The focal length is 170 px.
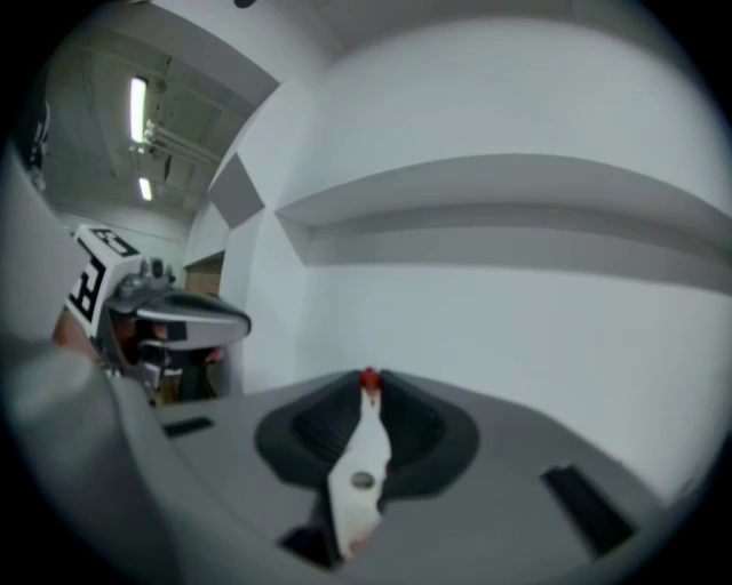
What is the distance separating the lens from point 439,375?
1.144 ft

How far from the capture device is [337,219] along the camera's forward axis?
53.7 centimetres

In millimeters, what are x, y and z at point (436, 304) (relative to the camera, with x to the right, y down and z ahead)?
(151, 34, 373)

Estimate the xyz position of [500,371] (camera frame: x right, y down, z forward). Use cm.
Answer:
(27.1, 17.1, 28.6)

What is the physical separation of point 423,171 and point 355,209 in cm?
23.1

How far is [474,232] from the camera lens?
13.48 inches

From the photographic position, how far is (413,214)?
0.42 meters

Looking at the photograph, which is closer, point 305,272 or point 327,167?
point 327,167

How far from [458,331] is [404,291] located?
0.15 m

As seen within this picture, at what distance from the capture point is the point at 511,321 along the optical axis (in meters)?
0.29

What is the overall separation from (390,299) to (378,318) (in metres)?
0.06

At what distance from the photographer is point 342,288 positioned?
0.51 metres

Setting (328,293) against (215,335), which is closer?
(215,335)

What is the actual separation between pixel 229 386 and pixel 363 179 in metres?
0.80

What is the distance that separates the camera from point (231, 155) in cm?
37.4

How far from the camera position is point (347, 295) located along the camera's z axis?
500 mm

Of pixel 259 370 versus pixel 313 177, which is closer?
pixel 313 177
